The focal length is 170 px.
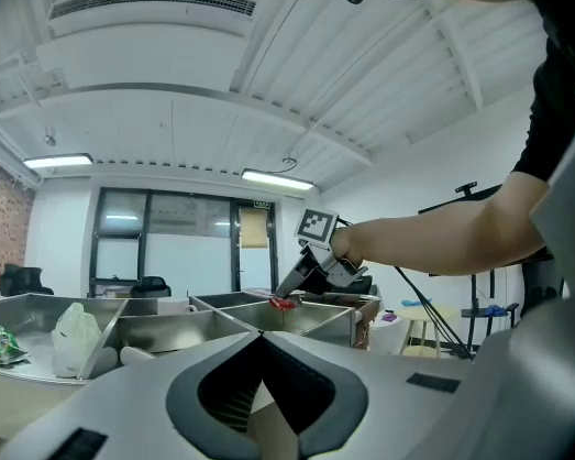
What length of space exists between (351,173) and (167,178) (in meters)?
3.378

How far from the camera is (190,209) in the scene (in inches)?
107.99

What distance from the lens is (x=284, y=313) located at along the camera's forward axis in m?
0.468

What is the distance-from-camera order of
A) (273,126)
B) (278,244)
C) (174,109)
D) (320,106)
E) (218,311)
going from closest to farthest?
(218,311)
(174,109)
(320,106)
(273,126)
(278,244)

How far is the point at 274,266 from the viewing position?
331.4cm

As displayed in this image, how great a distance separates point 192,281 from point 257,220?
5.698 ft

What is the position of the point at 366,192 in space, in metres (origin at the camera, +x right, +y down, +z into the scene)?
(1.371, -0.670, 2.796)

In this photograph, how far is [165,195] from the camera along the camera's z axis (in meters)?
2.520

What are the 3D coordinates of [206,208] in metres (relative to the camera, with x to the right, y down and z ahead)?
(-1.526, -0.436, 2.916)

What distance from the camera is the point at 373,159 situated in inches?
107.16

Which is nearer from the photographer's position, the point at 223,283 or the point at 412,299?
the point at 412,299

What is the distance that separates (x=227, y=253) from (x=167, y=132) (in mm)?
2188

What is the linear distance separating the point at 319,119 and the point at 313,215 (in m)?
2.108

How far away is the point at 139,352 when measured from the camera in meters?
0.162

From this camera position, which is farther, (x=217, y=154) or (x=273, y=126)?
(x=217, y=154)

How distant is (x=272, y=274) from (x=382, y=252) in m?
3.154

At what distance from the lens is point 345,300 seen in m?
0.612

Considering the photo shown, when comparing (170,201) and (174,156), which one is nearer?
(174,156)

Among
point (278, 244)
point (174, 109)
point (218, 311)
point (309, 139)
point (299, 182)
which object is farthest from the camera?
point (278, 244)

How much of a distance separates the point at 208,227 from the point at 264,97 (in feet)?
7.409

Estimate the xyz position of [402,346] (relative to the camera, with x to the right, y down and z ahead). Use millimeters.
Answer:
(1342, 1237, 1429)

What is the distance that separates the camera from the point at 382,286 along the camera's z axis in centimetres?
235.0

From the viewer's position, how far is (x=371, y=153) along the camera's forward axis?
276.6cm
